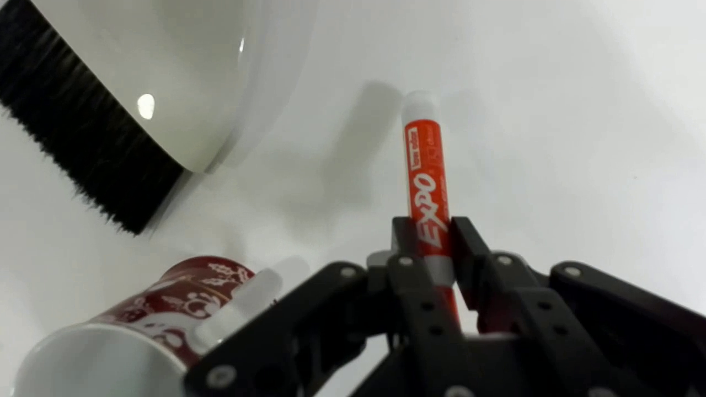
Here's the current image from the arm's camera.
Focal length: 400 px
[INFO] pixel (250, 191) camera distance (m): 0.23
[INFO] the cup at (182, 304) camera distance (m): 0.19
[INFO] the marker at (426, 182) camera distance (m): 0.17
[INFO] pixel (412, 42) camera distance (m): 0.21
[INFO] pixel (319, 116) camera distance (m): 0.22
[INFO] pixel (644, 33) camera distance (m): 0.20
